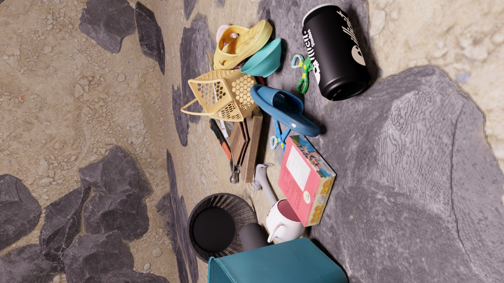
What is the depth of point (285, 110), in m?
0.742
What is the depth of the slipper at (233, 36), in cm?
113.0
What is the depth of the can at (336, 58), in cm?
59.9
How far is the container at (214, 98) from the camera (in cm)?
95.1
